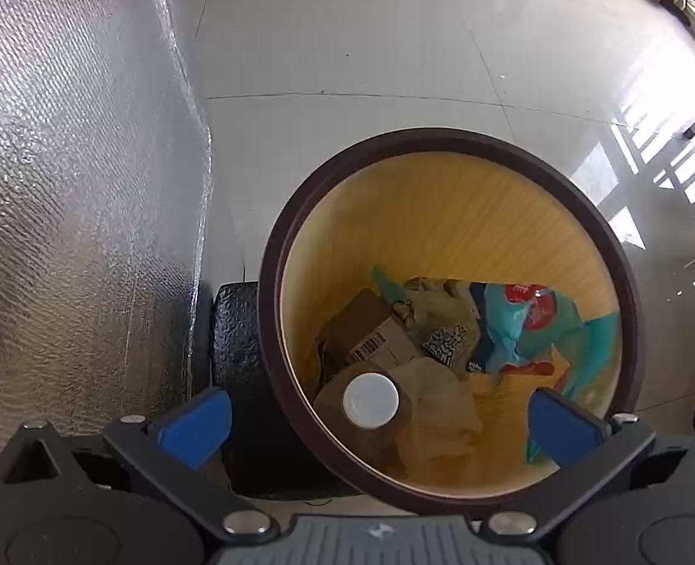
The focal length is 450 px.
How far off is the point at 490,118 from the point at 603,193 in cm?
33.8

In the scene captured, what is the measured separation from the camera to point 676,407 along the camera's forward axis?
0.769 metres

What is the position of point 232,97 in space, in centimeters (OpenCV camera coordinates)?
(-26.5, -41.8, 93.8)

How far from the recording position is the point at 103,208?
21.4 cm

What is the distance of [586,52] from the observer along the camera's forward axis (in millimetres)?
1220

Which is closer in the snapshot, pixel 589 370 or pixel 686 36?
pixel 589 370

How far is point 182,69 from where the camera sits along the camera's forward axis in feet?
1.132

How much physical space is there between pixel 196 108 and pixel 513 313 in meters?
0.337

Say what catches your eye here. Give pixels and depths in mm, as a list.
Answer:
- brown carton [374,334]: 408 mm
- white-capped bottle [371,399]: 256 mm
- teal snack bag [525,322]: 283 mm

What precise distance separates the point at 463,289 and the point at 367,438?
0.141 meters

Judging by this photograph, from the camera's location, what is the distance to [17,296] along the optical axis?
13.5 centimetres

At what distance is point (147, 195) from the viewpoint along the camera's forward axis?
277mm

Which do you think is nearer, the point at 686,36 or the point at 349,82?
the point at 349,82

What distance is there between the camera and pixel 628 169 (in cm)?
101.7

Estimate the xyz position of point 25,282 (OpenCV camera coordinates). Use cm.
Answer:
(-12.5, 0.0, 14.1)

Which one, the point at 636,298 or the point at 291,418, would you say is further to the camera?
the point at 636,298

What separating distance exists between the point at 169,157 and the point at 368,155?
0.157 metres

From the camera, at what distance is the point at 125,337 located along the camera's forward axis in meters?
0.237
